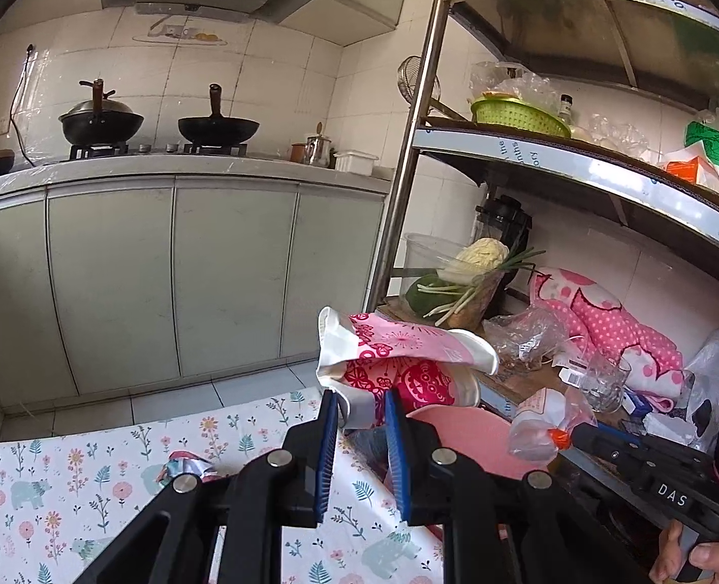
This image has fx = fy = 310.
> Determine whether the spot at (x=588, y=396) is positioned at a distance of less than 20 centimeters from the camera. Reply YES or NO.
NO
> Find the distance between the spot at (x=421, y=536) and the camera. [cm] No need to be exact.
approx. 22 centimeters
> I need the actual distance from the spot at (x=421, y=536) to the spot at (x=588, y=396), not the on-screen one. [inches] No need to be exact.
approx. 15 inches
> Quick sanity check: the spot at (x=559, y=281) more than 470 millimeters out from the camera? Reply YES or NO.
YES
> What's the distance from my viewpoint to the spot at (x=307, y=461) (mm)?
approx. 76 millimeters
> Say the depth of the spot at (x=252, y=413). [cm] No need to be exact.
approx. 34 centimeters
